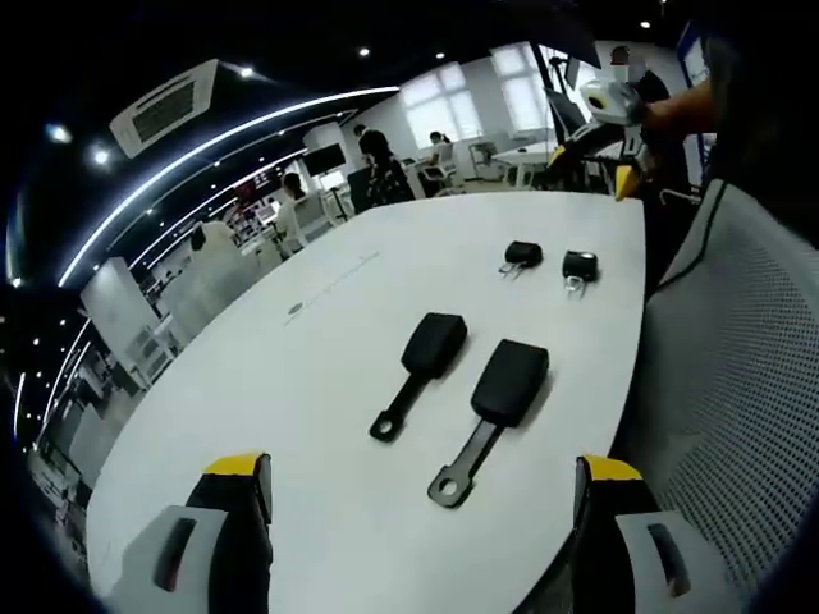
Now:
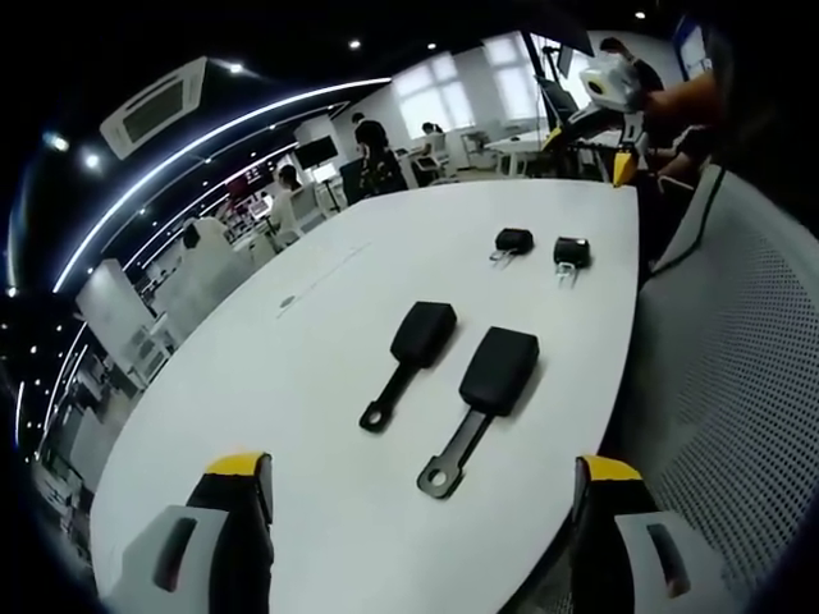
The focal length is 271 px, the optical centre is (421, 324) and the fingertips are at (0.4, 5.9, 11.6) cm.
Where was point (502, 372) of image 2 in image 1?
[512, 384]
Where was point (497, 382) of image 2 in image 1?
[507, 393]
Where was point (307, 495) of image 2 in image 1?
[313, 501]
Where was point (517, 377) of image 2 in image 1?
[527, 389]
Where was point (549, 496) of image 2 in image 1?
[557, 506]
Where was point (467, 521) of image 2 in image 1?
[476, 529]
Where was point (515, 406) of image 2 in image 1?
[524, 417]
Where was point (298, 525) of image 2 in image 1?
[302, 527]
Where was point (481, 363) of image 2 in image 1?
[492, 375]
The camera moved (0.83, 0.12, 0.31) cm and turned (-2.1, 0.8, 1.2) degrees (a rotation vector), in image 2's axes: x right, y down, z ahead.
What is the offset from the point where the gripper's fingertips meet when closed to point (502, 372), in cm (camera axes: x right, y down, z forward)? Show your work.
In image 1: (512, 384)
Lens distortion: small
Without the rotation = (512, 384) rotated by (2.1, -0.8, -1.2) degrees = (508, 372)
Shift in x = 508 − 502 = 6 px, too small to triangulate
Depth ≈ 21.3 cm
Right of the camera ≈ 6.6 cm
Down from the camera ≈ 4.0 cm
From the fingertips = (right, down, depth) − fingertips = (6.6, 4.0, 21.3) − (0.4, 5.9, 11.6) = (6.2, -1.9, 9.7) cm
Is that point where the fingertips would close? no
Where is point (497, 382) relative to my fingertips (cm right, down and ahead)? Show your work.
In image 1: (507, 393)
Lens distortion: small
Without the rotation = (507, 393) rotated by (2.1, -0.8, -1.2) degrees = (503, 380)
Shift in x = 503 − 497 = 6 px, too small to triangulate
Depth ≈ 21.0 cm
Right of the camera ≈ 6.1 cm
Down from the camera ≈ 4.7 cm
From the fingertips = (right, down, depth) − fingertips = (6.1, 4.7, 21.0) − (0.4, 5.9, 11.6) = (5.7, -1.2, 9.4) cm
Is that point where the fingertips would close? no
